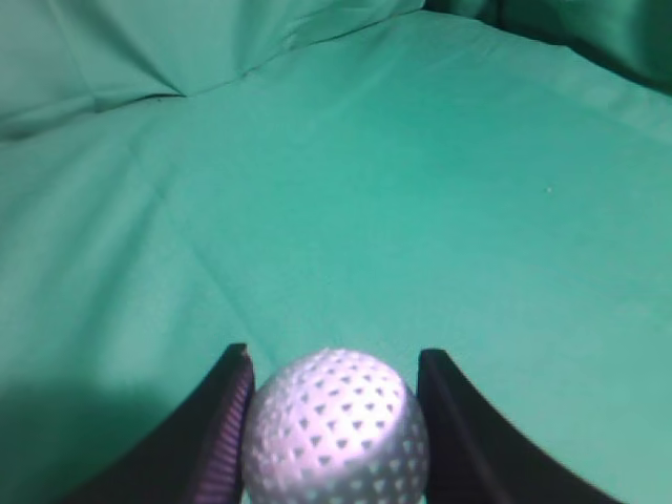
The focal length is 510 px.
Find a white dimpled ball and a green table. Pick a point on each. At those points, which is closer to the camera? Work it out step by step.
White dimpled ball: pixel (336, 424), depth ≈ 9.2 cm
Green table: pixel (420, 188), depth ≈ 32.5 cm
Comparison: 9.2 < 32.5
Answer: white dimpled ball
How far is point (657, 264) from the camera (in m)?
0.273
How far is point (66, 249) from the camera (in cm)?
29.7
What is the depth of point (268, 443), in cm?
9.4
